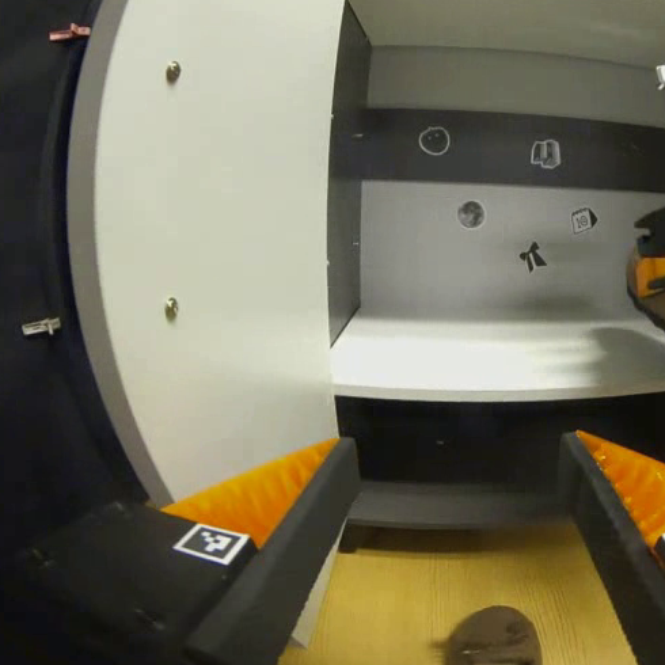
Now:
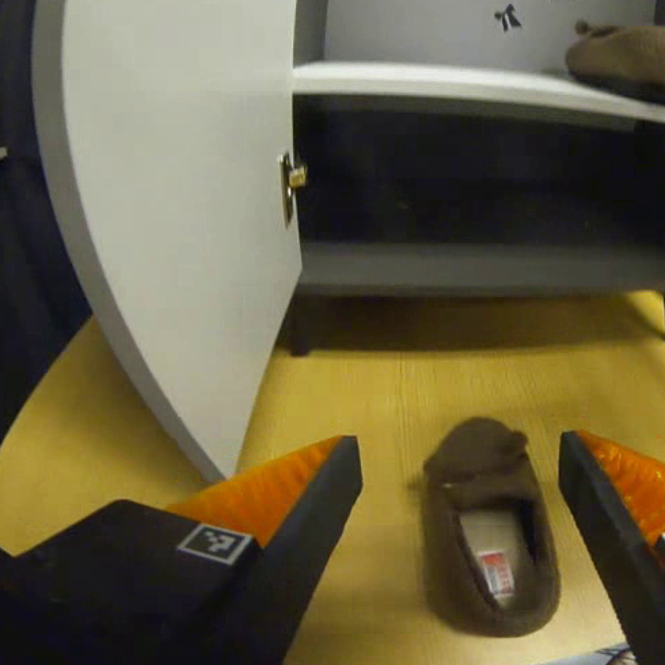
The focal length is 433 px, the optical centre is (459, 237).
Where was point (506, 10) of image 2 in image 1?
[531, 249]
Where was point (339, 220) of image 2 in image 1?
[383, 466]
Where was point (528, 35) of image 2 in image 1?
[553, 274]
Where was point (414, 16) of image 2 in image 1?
[443, 258]
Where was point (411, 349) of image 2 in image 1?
[446, 562]
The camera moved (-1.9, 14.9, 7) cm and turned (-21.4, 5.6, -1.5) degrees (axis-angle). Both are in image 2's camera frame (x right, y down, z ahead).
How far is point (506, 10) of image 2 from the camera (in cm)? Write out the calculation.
Same point in image 1: (531, 249)
Lens distortion: too large to triangulate
Estimated depth ≈ 54.2 cm
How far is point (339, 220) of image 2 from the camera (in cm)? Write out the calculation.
Same point in image 1: (383, 466)
Lens distortion: too large to triangulate
Estimated depth ≈ 50.9 cm
